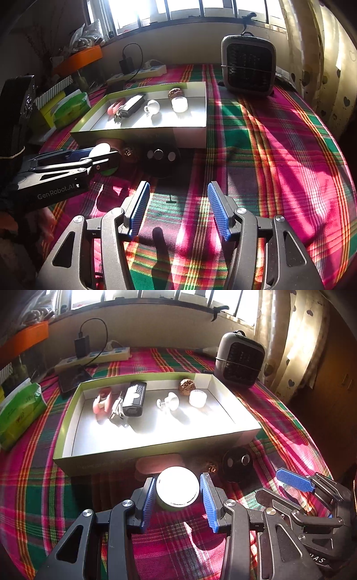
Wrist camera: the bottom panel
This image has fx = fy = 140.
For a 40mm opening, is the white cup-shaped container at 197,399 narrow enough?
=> yes
